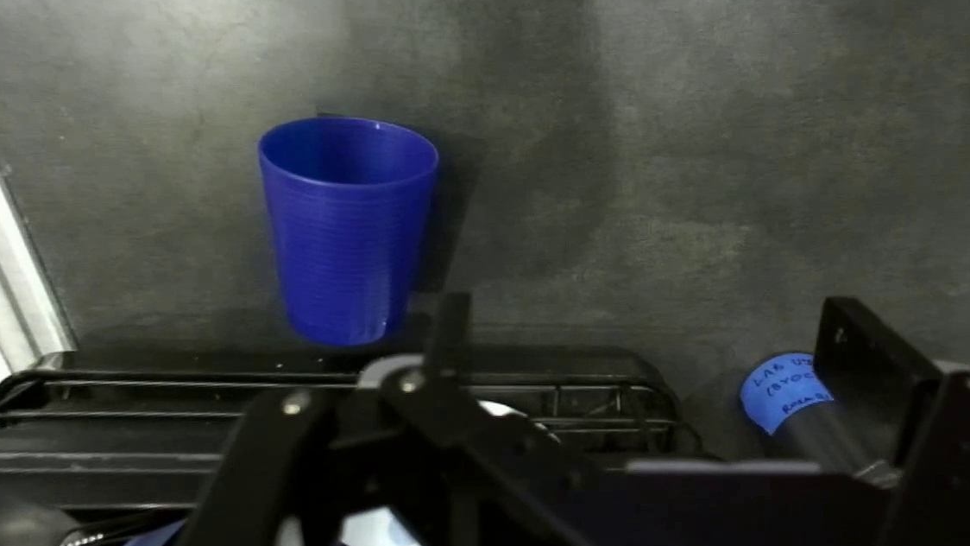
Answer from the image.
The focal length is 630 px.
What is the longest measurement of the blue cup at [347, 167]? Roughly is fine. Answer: close to 0.11 meters
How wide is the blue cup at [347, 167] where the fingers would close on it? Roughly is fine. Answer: Somewhere near 0.07 meters.
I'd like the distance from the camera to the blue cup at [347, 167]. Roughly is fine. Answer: Roughly 0.33 meters from the viewpoint.
